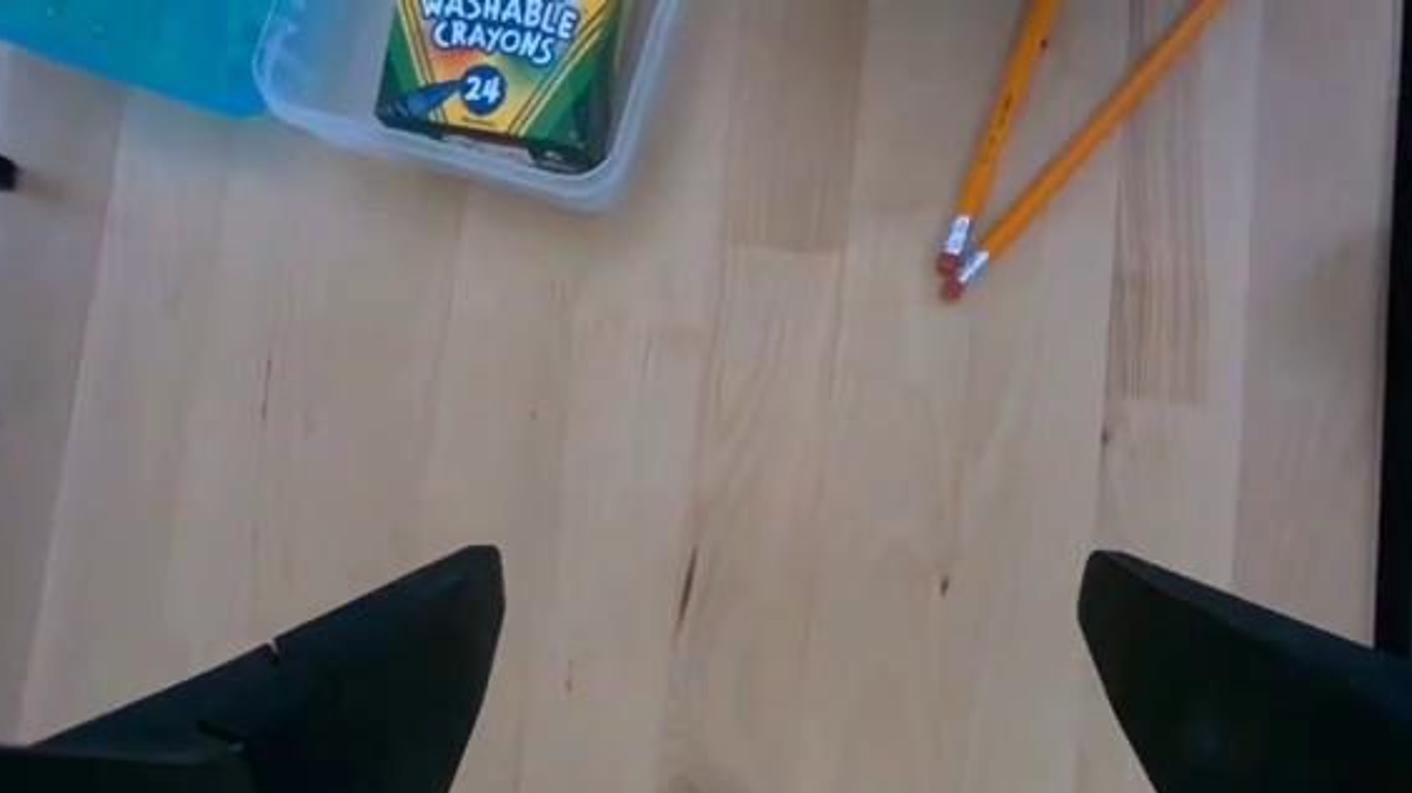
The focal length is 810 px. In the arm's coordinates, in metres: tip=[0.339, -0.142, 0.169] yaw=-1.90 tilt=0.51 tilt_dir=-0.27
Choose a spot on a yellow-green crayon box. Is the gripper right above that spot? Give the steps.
Yellow-green crayon box: at (499, 63)
Where the gripper would land: (763, 593)
Offset right in the picture ≈ -0.084 m
Offset up in the picture ≈ 0.171 m
Picture right, in the arm's axes = (cos(yaw), sin(yaw)) = (cos(-1.90), sin(-1.90)) = (-0.323, -0.946)
Picture up, in the arm's axes = (-sin(yaw), cos(yaw)) = (0.946, -0.323)
Move = offset right · picture right + offset up · picture up = -0.084 · (-0.323, -0.946) + 0.171 · (0.946, -0.323) = (0.189, 0.024) m
Goal = tip + move = (0.339, -0.142) + (0.189, 0.024) = (0.528, -0.118) m
Distance to move = √(0.189² + 0.024²) = 0.191 m
Lined up (within 0.02 m)? 0.191 ≥ 0.02, so no
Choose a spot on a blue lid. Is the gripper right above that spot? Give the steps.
Blue lid: at (166, 46)
Where the gripper would land: (763, 593)
Offset right in the picture ≈ -0.204 m
Offset up in the picture ≈ 0.188 m
Picture right, in the arm's axes = (cos(yaw), sin(yaw)) = (cos(-1.90), sin(-1.90)) = (-0.323, -0.946)
Picture up, in the arm's axes = (-sin(yaw), cos(yaw)) = (0.946, -0.323)
Move = offset right · picture right + offset up · picture up = -0.204 · (-0.323, -0.946) + 0.188 · (0.946, -0.323) = (0.244, 0.132) m
Goal = tip + move = (0.339, -0.142) + (0.244, 0.132) = (0.583, -0.010) m
Distance to move = √(0.244² + 0.132²) = 0.277 m
Lined up (within 0.02 m)? 0.277 ≥ 0.02, so no
